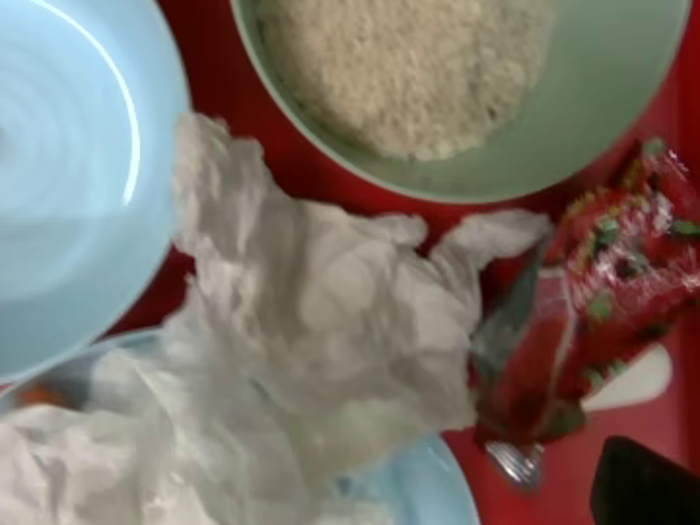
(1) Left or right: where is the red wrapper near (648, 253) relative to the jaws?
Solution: right
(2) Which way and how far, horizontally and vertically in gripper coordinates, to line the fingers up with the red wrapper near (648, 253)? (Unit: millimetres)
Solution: 122 millimeters to the right, then 24 millimeters down
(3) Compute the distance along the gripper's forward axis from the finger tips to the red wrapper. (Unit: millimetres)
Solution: 120 millimeters
